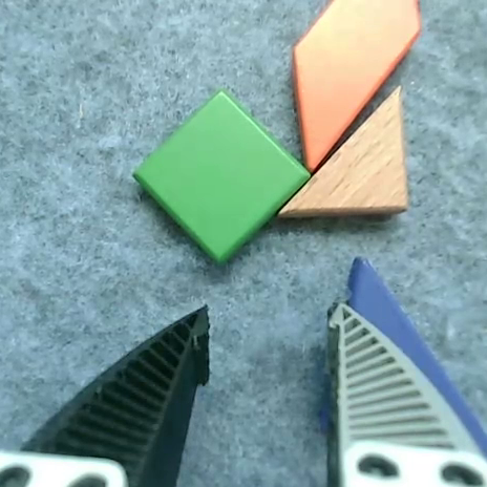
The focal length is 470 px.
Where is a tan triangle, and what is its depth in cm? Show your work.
Position in the image: (362, 181)
Opposite edges: (338, 150), (402, 211)
Span in pixels = sqrt((402 - 338)^2 + (211 - 150)^2) = 88 px
Physical span ≈ 2.4 cm
Distance = focal length * physical span / span in pixels = 470 * 2.4 / 88 = 12.8 cm
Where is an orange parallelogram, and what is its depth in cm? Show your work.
Position in the image: (360, 39)
Opposite edges: (302, 38), (374, 93)
Span in pixels = sqrt((374 - 302)^2 + (93 - 38)^2) = 91 px
Physical span ≈ 2.5 cm
Distance = focal length * physical span / span in pixels = 470 * 2.5 / 91 = 12.9 cm
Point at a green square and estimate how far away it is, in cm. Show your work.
Position in the image: (220, 175)
Opposite edges: (177, 130), (266, 221)
Span in pixels = sqrt((266 - 177)^2 + (221 - 130)^2) = 127 px
Physical span ≈ 3.5 cm
Distance = focal length * physical span / span in pixels = 470 * 3.5 / 127 = 13.0 cm
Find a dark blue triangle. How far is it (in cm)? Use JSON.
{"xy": [372, 299], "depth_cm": 12.4}
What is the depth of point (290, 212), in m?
0.13
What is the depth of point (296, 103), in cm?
13.4
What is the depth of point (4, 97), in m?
0.14
